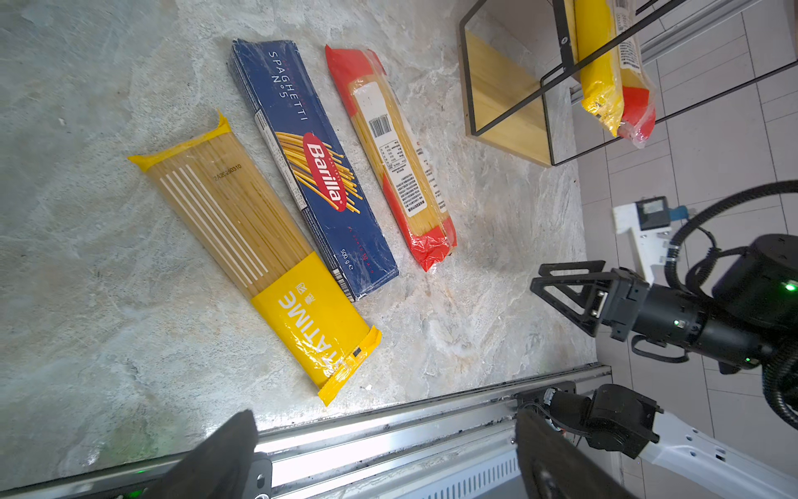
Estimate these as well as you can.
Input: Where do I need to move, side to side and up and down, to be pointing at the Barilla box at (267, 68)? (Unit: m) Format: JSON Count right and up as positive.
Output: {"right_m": -0.122, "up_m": 0.123}
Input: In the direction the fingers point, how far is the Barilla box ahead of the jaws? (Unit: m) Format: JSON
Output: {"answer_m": 0.270}
